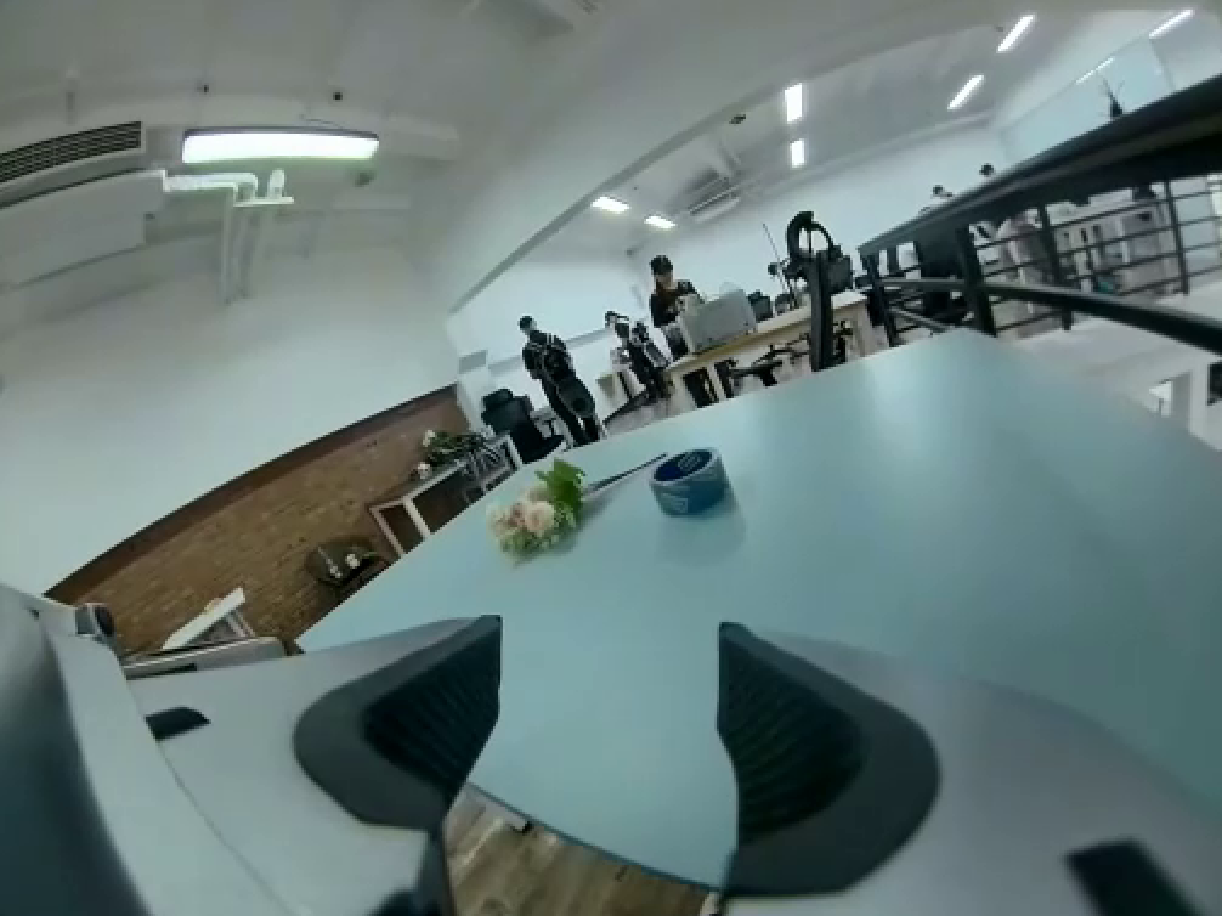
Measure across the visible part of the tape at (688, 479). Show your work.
Physical size ~ 8.8 cm
Edges: (655, 500), (724, 465)
Apparent size = sqrt((724 - 655)**2 + (500 - 465)**2) = 77 px
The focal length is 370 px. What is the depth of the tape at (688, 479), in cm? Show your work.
Distance = focal length * physical size / apparent size = 370 * 8.8 / 77 = 42.3 cm
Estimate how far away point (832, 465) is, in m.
0.360
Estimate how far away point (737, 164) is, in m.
4.854
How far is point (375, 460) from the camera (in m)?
2.902
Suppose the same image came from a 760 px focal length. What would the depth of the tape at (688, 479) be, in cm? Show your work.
Distance = focal length * physical size / apparent size = 760 * 8.8 / 77 = 86.9 cm
